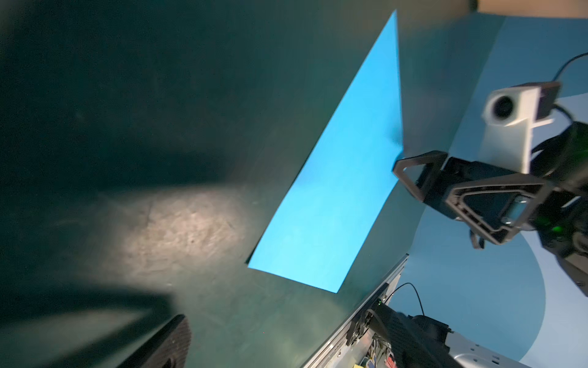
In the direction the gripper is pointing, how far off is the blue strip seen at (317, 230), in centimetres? 8.2 cm.
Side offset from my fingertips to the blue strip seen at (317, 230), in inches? Maybe 0.9 in right.
